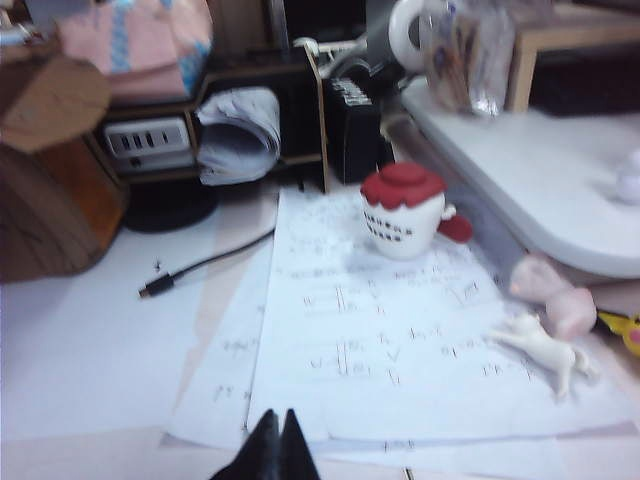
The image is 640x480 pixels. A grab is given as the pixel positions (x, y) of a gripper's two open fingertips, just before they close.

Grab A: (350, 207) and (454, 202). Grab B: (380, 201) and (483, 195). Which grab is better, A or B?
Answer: A

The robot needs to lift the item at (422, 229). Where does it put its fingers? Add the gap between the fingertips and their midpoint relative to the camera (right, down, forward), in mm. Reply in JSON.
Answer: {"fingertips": [[354, 208], [452, 207]], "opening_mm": 78, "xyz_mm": [62, -24, 366]}

